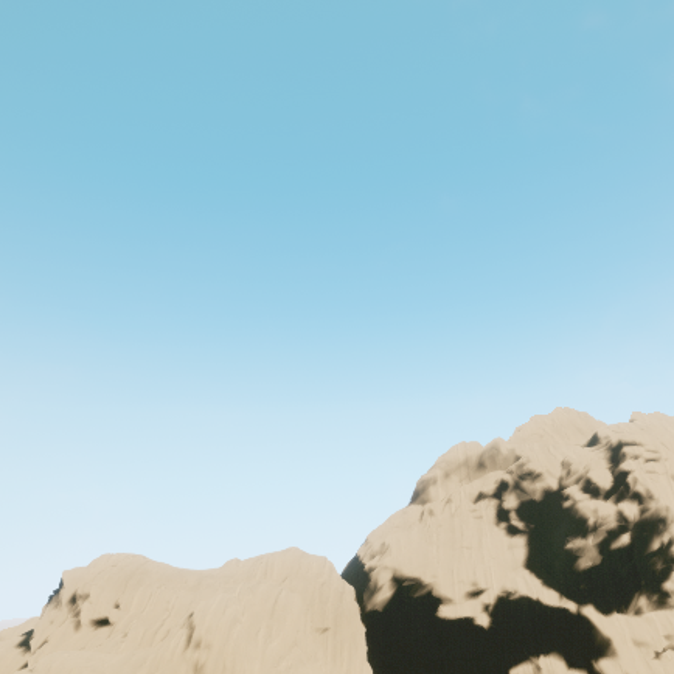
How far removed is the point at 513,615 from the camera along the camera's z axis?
49195 millimetres

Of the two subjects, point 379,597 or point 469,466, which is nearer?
point 379,597

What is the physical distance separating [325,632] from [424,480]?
77.2ft

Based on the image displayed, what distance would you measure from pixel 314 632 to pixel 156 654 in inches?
620

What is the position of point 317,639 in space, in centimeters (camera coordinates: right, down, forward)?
(-146, 2968, 5036)

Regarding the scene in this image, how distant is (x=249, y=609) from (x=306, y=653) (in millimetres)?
6690

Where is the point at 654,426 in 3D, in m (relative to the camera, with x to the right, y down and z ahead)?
(37.75, 10.77, 55.20)

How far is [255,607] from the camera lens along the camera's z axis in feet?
157

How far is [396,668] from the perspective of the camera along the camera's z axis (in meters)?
52.5

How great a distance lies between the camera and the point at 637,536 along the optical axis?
4641 centimetres

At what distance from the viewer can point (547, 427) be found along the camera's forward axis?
74.3m

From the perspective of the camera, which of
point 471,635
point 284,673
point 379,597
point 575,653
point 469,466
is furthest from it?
point 469,466

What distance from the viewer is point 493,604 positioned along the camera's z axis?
167 ft

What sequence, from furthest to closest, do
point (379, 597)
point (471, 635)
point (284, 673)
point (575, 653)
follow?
point (379, 597)
point (471, 635)
point (575, 653)
point (284, 673)

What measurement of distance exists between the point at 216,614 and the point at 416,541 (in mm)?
24095

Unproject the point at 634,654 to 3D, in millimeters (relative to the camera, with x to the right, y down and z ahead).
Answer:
(26333, 28037, 41984)

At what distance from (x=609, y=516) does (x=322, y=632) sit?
31.1 m

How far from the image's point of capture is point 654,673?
3995 centimetres

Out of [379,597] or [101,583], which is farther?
[379,597]

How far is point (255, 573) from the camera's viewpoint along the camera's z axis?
55.7 m

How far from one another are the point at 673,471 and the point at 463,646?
1115 inches

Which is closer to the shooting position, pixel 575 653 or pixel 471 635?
pixel 575 653

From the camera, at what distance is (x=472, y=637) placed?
165ft
